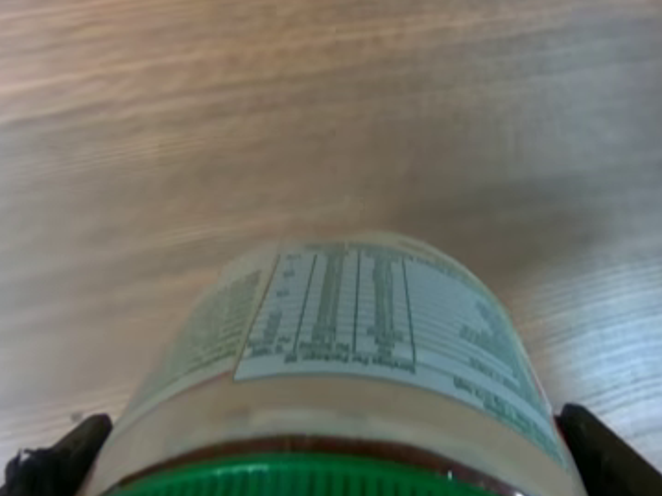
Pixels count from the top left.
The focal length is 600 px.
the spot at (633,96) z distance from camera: 11.9 in.
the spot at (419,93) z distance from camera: 11.0 in.
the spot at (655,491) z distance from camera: 2.7 in.
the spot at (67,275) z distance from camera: 10.6 in.
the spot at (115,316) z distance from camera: 11.0 in.
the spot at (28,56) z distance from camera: 9.6 in.
